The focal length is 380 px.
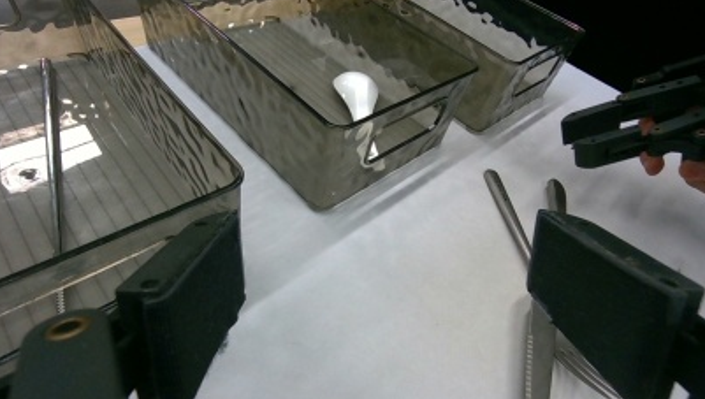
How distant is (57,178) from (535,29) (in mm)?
467

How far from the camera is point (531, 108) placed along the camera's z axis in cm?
42.0

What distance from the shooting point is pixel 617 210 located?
0.331 m

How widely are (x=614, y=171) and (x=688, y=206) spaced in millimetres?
72

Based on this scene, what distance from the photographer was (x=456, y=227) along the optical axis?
0.282m

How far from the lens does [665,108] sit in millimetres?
268

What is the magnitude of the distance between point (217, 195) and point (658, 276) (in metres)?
0.152

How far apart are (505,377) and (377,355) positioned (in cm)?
7.5

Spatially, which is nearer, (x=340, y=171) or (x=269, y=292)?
(x=269, y=292)

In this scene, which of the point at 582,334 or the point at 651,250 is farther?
the point at 651,250

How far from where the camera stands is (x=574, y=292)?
0.082m

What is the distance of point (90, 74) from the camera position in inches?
12.27

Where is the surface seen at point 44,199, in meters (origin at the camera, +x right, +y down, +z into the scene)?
(-0.185, 0.000, 0.230)

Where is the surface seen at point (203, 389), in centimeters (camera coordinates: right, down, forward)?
(-7.2, 9.1, 18.2)

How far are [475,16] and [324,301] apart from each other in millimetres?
410

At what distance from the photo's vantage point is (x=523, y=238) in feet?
0.930

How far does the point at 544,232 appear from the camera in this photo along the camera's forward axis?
0.090 m

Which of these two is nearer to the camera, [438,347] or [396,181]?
[438,347]

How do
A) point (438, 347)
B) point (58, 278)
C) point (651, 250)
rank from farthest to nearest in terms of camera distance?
point (651, 250), point (438, 347), point (58, 278)

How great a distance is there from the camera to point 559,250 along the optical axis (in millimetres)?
85

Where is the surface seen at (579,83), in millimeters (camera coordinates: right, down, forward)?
(289, -148, 481)

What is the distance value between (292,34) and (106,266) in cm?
34.4

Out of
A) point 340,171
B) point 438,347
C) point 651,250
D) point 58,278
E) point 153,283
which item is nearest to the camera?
point 153,283
